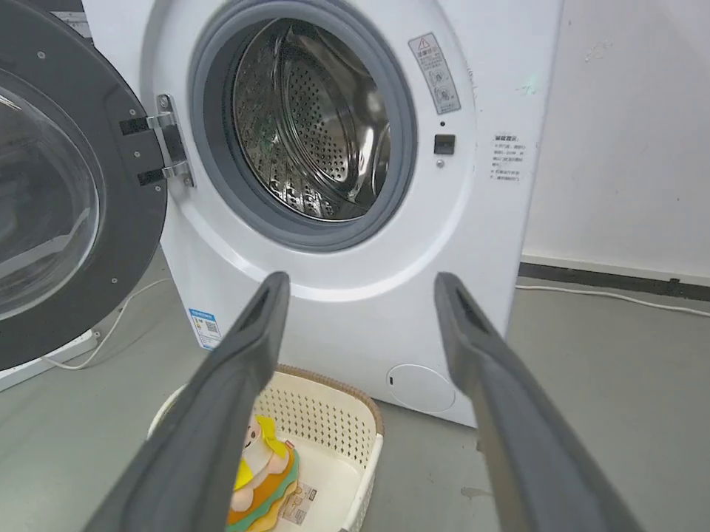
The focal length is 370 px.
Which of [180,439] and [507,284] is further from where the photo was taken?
[507,284]

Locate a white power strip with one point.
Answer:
(37, 361)

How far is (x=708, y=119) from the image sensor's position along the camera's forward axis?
690 millimetres

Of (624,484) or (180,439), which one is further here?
(624,484)

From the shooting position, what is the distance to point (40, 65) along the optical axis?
0.401 meters

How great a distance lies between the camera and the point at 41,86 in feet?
1.338

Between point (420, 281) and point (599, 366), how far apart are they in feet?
1.671

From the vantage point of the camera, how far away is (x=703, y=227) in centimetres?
78.4

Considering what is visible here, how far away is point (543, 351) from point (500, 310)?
0.401 metres

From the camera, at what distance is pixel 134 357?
0.848m

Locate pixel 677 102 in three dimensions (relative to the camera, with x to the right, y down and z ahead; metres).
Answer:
(0.645, -0.327, 0.695)

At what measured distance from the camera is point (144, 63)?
1.627 ft

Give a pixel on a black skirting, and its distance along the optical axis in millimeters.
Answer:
(657,284), 874 millimeters

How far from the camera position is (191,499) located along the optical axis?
0.055 m

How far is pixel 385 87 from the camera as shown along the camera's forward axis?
0.395 m

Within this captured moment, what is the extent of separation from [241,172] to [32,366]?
2.303 ft

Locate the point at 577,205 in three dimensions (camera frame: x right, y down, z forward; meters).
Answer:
(0.532, -0.147, 0.861)

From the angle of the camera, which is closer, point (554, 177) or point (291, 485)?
point (291, 485)

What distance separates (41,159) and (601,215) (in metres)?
1.059
